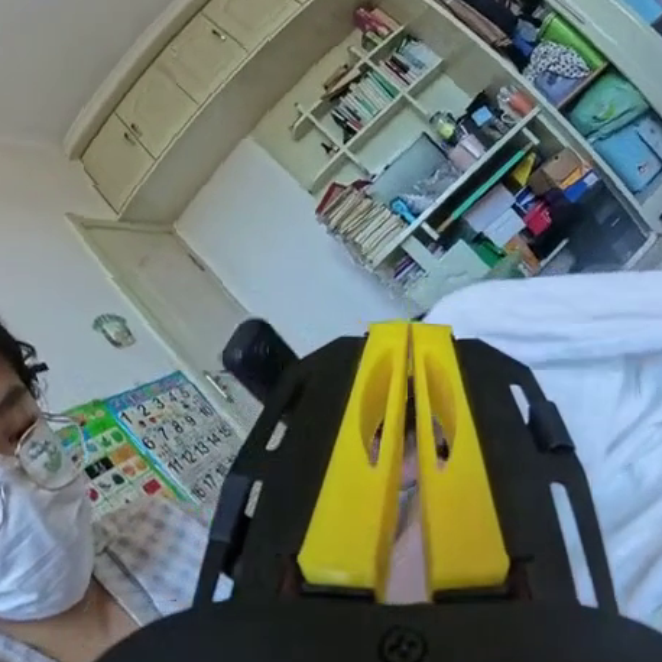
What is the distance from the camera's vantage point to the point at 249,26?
91.00 inches

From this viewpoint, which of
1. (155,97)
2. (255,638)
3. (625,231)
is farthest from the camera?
(155,97)

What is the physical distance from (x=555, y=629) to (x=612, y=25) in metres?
3.01

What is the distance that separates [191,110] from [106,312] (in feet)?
4.82

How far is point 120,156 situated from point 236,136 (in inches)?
36.18

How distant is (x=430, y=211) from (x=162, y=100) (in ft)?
6.74

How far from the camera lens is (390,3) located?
2.30m

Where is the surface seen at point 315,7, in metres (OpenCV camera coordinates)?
(-0.201, -2.184, 2.278)

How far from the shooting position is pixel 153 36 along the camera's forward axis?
2.32 m

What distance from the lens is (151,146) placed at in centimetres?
263.1

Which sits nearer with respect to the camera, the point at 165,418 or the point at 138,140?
the point at 165,418

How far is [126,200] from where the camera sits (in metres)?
2.76

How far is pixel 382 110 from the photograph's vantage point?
8.789ft

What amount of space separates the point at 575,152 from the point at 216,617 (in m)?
2.65

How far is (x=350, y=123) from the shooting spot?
2760 mm

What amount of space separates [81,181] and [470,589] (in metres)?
3.50

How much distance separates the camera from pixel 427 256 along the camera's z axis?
239.3 centimetres

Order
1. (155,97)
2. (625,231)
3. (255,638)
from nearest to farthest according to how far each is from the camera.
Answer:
(255,638), (625,231), (155,97)

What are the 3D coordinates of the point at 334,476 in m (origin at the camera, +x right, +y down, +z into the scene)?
(0.000, 0.027, 0.074)

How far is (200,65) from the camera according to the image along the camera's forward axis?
7.992 feet

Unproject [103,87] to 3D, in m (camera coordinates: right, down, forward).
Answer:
(-1.748, -1.742, 2.473)

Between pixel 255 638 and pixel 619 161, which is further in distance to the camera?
pixel 619 161

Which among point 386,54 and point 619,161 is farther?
point 386,54
